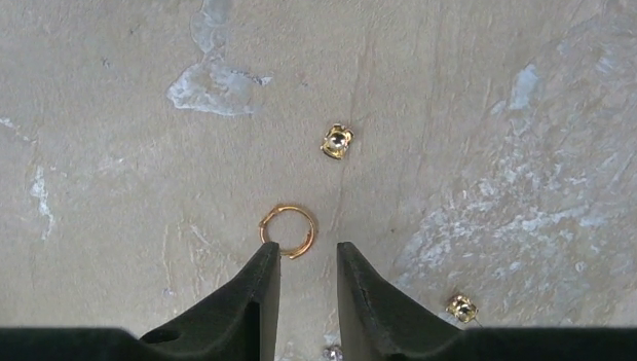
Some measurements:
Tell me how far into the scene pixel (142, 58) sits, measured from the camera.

162 mm.

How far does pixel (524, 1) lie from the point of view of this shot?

158 mm.

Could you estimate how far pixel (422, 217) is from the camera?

175 mm.

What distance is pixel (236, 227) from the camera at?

176 mm.

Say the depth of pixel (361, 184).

172 mm.

